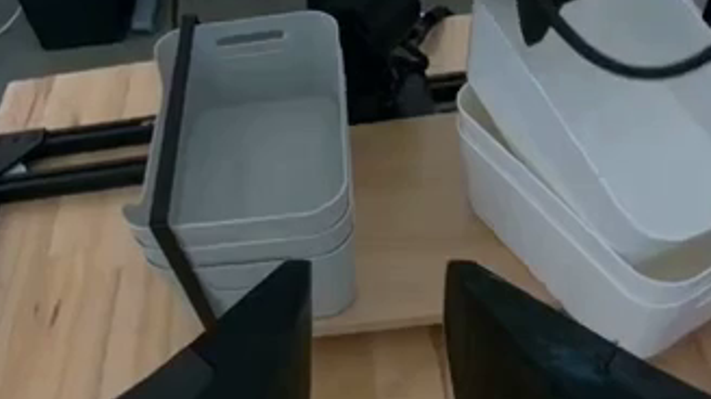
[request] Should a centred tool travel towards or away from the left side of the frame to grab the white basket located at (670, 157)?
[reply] away from
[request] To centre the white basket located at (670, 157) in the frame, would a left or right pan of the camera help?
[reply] right
